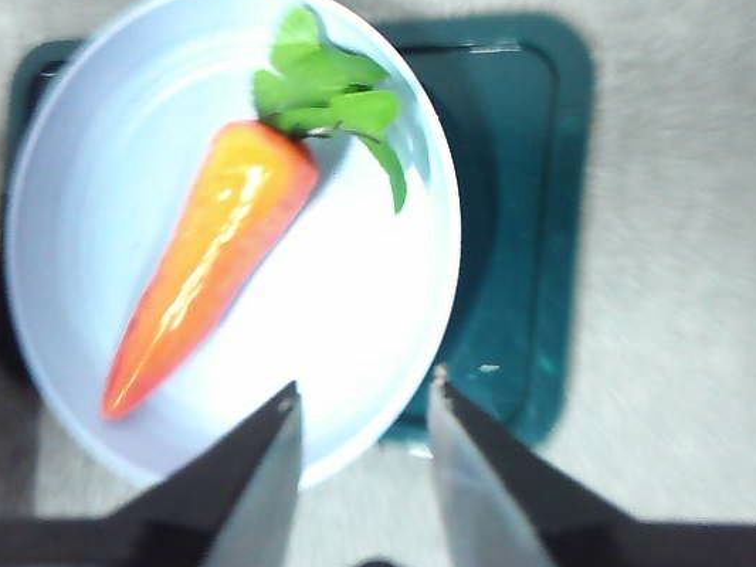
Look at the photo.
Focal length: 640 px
Q: Suppose the robot wants the carrot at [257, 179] to leave its view as fast as possible. Should it rotate the camera left or right?
A: right
Q: If you had to point to where the carrot is, would you point right or left of centre?
A: left
